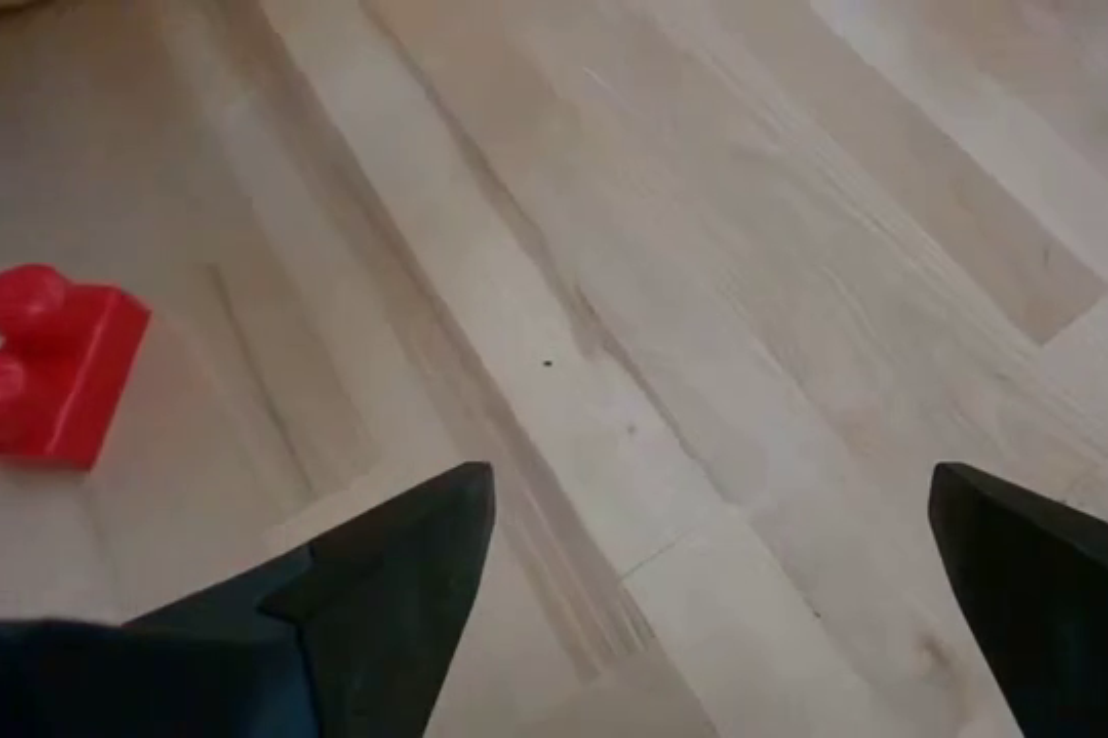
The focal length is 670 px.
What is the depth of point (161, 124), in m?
0.295
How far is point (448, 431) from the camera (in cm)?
24.1
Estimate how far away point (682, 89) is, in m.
0.315
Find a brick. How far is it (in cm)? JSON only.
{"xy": [50, 357], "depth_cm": 21.7}
